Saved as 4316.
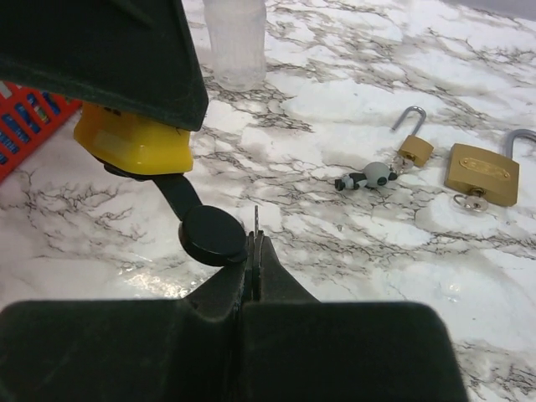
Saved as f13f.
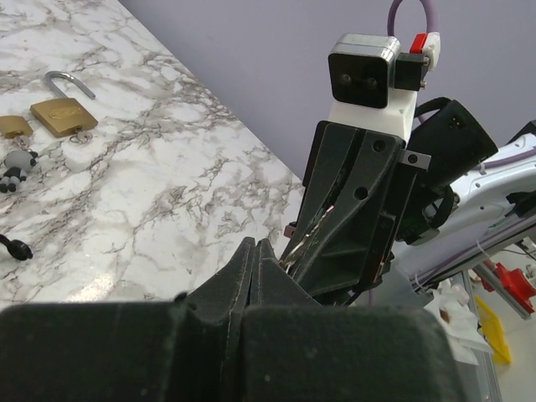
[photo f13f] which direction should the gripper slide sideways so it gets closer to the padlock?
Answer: left
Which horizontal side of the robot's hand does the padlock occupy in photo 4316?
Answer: right
